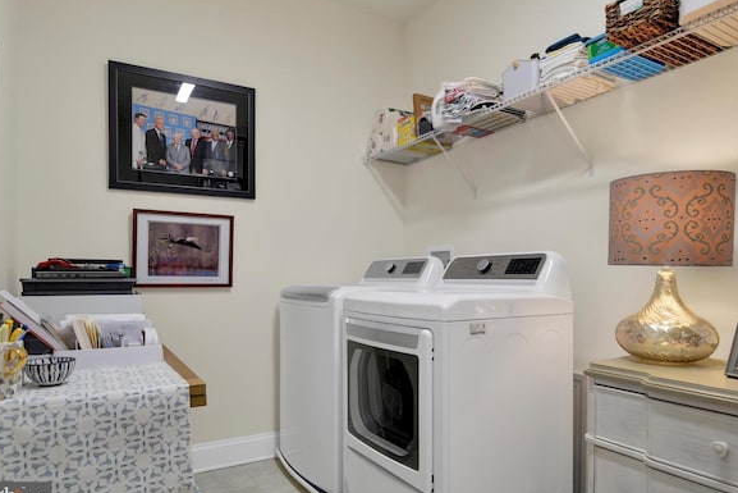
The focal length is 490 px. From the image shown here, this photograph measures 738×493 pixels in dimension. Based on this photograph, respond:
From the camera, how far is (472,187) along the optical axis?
2914 mm

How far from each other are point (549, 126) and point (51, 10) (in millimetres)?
2579

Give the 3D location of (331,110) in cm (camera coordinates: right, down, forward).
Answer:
(-25, -92, 328)

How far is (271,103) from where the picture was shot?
3064 mm

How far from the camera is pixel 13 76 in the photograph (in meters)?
2.20

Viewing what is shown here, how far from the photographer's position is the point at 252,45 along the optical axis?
3.01 metres

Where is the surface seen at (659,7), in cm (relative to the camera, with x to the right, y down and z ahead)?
(92, -76, 152)

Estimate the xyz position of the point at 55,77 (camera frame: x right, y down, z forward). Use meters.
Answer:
(-1.58, -0.85, 2.46)

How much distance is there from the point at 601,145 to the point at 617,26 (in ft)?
2.13

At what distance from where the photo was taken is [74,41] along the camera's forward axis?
2.51 meters

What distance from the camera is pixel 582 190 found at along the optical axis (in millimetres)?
2270

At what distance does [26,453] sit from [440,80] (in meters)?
2.91

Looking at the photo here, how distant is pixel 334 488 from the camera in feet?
7.40

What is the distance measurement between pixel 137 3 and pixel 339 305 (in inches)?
79.0

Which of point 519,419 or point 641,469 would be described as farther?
point 519,419

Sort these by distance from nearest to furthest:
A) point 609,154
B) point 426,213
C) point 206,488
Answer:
point 609,154
point 206,488
point 426,213

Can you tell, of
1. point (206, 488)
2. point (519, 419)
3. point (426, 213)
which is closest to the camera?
point (519, 419)

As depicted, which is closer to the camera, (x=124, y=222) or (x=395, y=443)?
(x=395, y=443)

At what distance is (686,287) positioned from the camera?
1.85 meters

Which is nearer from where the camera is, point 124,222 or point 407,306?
point 407,306

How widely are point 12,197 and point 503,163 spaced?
2421 mm

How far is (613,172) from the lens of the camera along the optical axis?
2135 mm

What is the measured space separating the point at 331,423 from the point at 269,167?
1.58 metres
